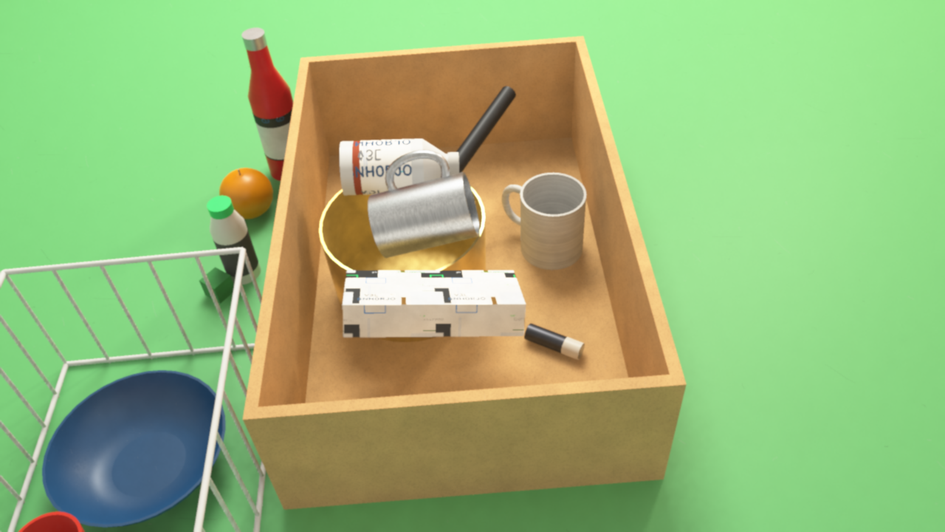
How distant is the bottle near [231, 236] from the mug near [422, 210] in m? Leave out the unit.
0.27
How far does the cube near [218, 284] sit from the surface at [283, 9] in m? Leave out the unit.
0.76
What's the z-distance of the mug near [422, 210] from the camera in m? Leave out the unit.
0.91
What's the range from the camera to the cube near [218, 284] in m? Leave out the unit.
1.04
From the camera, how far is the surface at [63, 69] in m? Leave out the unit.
1.48
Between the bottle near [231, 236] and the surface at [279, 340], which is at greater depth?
bottle near [231, 236]
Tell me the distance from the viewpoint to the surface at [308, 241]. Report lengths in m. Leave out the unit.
1.04
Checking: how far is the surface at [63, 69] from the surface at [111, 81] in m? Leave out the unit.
0.11
